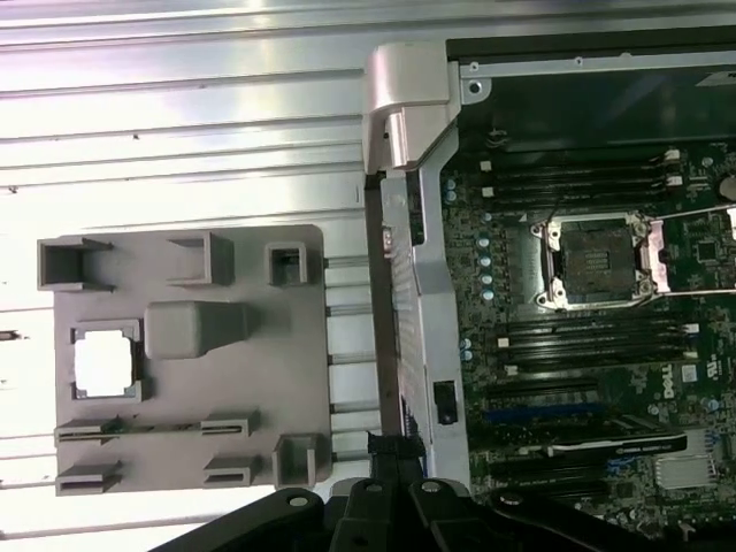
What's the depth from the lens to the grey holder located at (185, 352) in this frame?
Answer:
22.8 cm
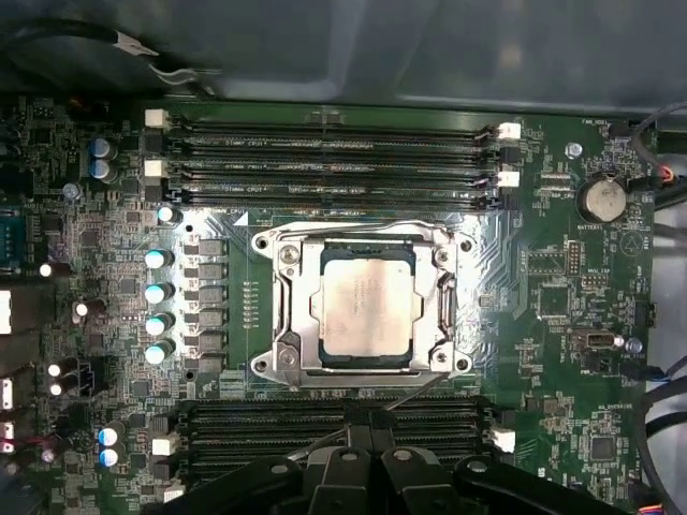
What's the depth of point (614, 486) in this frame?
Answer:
21.3 cm
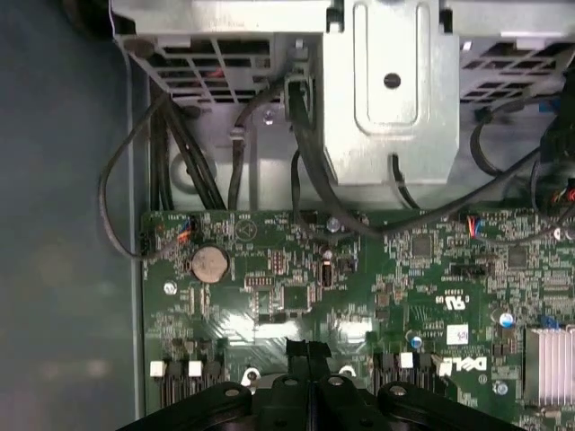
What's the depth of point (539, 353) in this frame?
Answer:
20.2 cm
